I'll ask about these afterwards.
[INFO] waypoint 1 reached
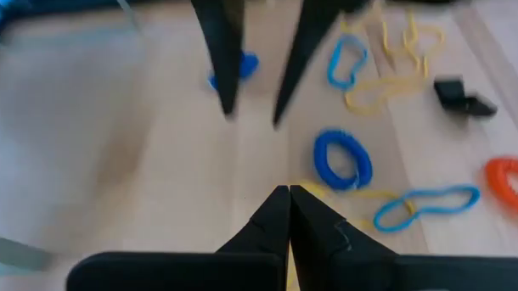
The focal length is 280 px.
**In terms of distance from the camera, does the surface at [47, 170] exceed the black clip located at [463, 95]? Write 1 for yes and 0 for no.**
1

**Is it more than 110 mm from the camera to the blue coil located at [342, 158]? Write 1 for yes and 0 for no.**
1

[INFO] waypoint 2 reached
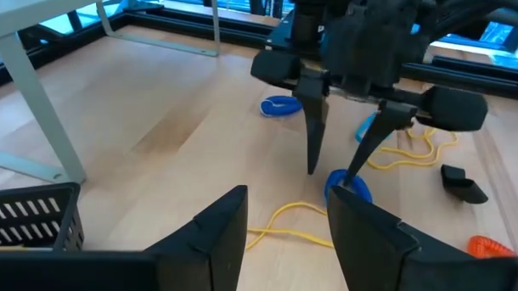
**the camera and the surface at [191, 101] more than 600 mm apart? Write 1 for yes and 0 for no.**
0

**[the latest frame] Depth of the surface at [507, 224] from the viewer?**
Somewhere near 251 mm.

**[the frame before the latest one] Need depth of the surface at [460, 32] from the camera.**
About 288 mm.

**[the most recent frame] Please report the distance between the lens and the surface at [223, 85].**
Depth: 410 mm.

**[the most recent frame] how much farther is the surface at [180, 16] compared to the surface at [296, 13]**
120 mm more distance.

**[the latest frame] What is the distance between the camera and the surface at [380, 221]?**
73 mm.

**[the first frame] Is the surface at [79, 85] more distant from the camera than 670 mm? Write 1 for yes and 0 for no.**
0

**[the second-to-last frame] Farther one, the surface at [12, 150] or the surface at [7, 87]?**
The surface at [7, 87] is the farther one.

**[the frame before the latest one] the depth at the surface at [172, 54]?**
Its depth is about 346 mm.

